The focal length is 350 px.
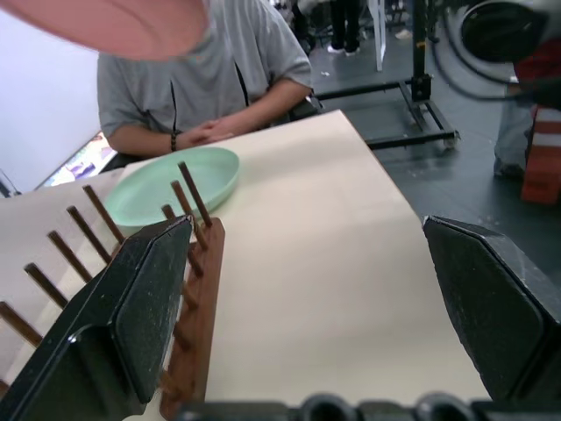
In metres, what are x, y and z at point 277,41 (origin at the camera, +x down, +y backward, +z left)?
(-0.455, -0.910, 0.007)

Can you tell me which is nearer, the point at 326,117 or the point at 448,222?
the point at 448,222

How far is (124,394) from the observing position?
68 millimetres

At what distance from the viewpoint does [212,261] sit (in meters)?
0.338

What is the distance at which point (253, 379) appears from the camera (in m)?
0.251

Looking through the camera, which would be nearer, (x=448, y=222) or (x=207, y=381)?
(x=448, y=222)

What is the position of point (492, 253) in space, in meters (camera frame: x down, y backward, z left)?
(0.009, -0.074, -0.046)

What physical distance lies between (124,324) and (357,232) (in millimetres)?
307

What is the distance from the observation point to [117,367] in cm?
6.4

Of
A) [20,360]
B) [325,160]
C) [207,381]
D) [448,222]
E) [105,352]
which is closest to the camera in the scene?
[105,352]

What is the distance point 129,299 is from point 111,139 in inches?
46.66

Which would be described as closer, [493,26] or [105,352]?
[105,352]

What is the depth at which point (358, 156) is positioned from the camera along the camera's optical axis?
47.1 cm

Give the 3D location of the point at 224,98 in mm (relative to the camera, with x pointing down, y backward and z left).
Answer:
(-310, -933, 149)

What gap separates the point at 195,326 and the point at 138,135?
92.5 centimetres

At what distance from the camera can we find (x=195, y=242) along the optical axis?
35.9 centimetres

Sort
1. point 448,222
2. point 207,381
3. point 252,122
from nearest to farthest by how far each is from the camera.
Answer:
1. point 448,222
2. point 207,381
3. point 252,122

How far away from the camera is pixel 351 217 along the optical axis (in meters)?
0.374

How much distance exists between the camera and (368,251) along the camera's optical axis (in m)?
0.328

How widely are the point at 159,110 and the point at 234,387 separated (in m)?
0.877

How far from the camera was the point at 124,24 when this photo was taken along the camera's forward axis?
241 mm

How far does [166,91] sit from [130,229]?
1.990 ft

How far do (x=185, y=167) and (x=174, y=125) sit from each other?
28.99 inches
